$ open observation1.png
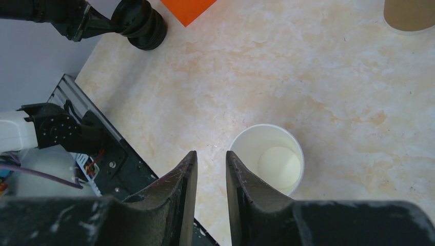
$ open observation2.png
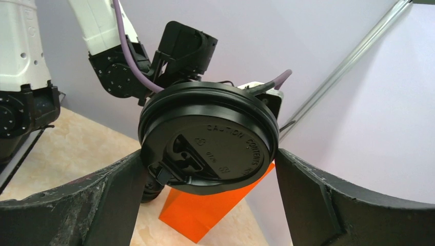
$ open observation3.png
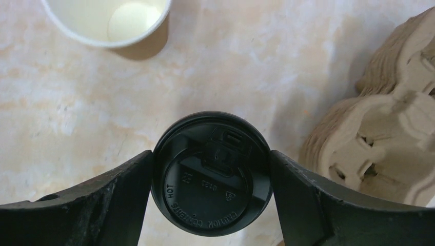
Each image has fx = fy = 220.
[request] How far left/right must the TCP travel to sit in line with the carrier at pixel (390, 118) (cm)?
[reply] 15.8 cm to the right
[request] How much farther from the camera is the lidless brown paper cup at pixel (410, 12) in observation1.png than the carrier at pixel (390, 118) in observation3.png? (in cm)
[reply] 5.5 cm
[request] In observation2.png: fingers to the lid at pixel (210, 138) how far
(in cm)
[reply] approximately 2.9 cm
